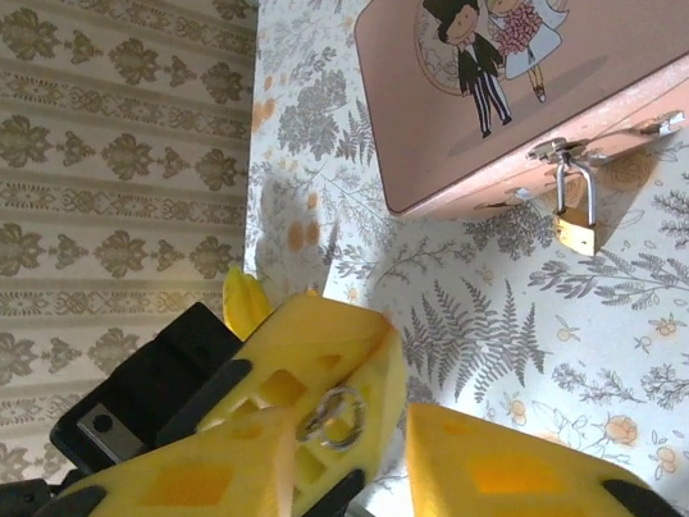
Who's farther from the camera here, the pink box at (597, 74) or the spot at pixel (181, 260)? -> the spot at pixel (181, 260)
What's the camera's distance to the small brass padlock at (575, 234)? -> ~316 millimeters
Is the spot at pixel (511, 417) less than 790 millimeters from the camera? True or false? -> true
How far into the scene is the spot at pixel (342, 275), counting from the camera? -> ~548 millimeters
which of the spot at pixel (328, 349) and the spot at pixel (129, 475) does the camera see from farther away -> the spot at pixel (328, 349)
